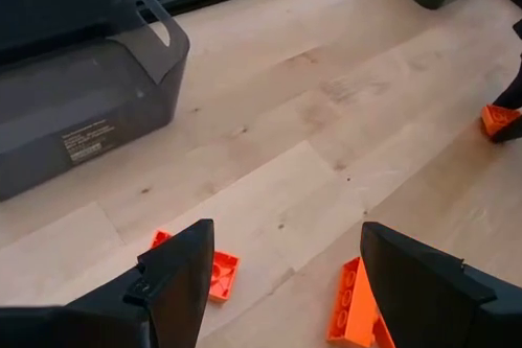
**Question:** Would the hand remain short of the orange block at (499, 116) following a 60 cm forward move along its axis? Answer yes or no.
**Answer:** No.

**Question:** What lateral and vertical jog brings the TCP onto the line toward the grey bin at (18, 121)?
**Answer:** Left by 21.6 cm / up by 0.5 cm.

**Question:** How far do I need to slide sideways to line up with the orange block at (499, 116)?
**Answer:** Right by 27.6 cm.

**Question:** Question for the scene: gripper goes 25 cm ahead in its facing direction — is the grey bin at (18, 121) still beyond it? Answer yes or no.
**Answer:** No.

